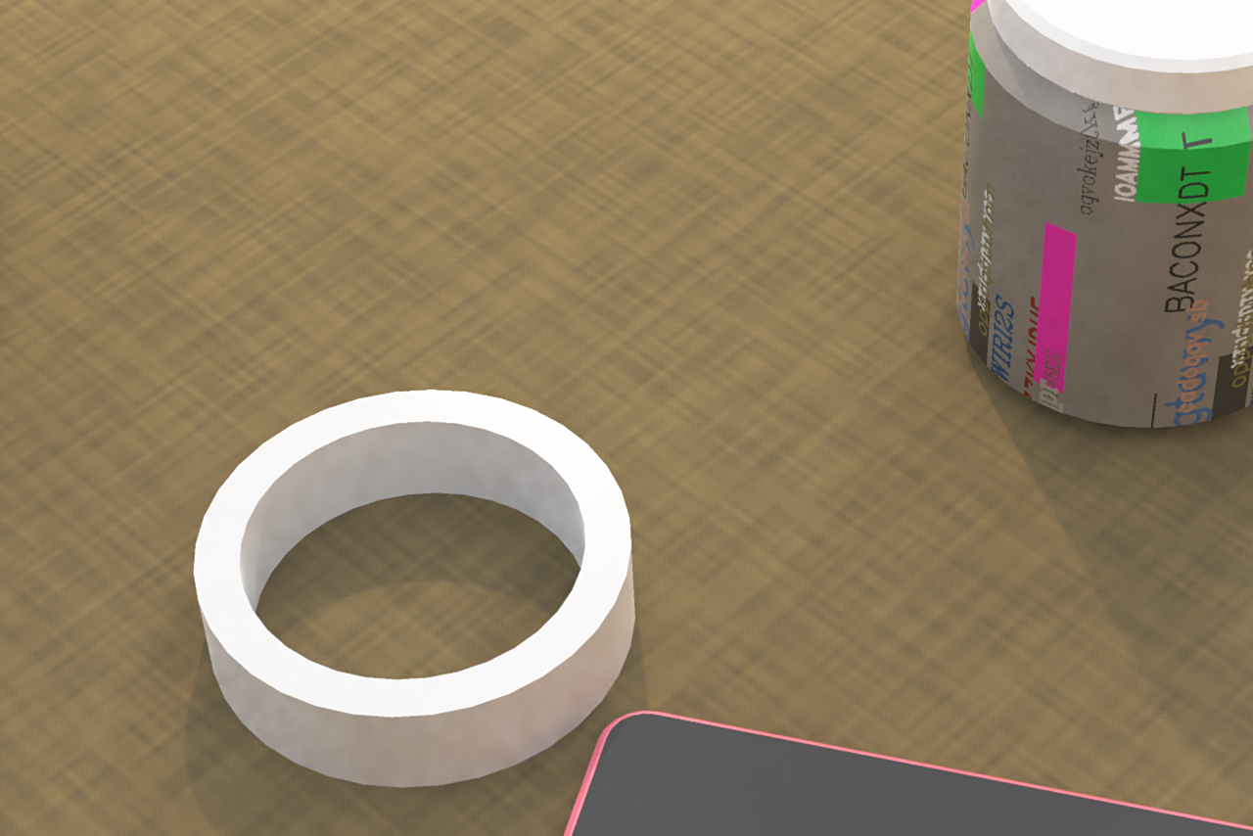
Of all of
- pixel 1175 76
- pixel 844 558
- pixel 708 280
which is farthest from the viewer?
pixel 708 280

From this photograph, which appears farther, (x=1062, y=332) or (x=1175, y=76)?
(x=1062, y=332)

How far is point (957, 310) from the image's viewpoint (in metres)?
0.742

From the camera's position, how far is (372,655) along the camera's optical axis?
2.235 feet

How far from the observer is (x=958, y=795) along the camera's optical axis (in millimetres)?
638

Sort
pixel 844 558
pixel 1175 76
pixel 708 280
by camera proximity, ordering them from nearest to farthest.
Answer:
1. pixel 1175 76
2. pixel 844 558
3. pixel 708 280

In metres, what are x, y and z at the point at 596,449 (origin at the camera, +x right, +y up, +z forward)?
(-0.007, -0.007, 0.723)

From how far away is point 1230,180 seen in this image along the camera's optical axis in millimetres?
659

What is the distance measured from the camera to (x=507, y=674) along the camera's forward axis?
64.5 cm

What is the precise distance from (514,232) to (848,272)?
0.281 feet

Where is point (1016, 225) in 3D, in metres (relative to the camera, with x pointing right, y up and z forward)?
(0.088, 0.043, 0.689)

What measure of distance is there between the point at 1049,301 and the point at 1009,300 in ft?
0.043

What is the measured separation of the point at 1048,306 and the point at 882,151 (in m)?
0.110

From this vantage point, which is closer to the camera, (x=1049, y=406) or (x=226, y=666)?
(x=226, y=666)

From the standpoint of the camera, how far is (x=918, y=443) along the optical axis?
720 mm

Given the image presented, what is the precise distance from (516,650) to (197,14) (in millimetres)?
270

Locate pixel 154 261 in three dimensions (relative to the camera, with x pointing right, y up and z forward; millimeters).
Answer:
(-119, 39, 775)

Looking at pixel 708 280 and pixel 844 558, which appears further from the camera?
pixel 708 280

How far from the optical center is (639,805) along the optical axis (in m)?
0.639

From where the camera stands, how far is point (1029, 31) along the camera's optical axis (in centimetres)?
65.6

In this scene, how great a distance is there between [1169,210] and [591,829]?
0.599 ft

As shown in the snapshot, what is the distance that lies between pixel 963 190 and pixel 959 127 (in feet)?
0.286

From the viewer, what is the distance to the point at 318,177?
0.795 meters
